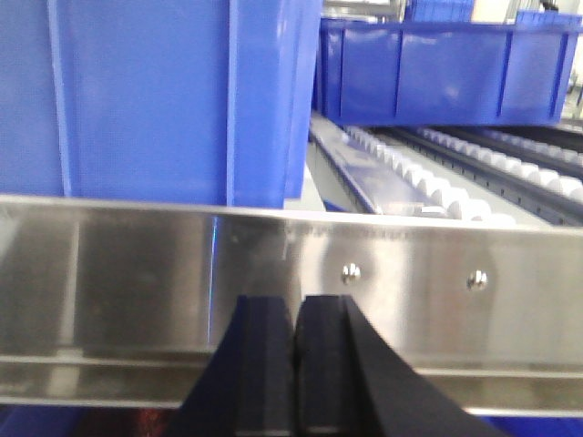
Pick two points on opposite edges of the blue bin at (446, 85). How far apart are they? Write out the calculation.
Real size ≈ 16.9 cm
Opposite edges: (445, 124), (448, 22)
Apparent size = √((448 − 445)² + (124 − 22)²) = 102 px
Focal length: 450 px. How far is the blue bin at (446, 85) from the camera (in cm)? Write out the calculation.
Depth = focal length × real size / apparent size = 450 × 16.9 / 102 = 74.6 cm
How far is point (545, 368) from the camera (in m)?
0.232
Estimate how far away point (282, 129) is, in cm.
22.5
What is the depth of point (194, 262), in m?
0.206
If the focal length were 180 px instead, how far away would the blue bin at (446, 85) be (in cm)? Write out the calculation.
Depth = focal length × real size / apparent size = 180 × 16.9 / 102 = 29.8 cm
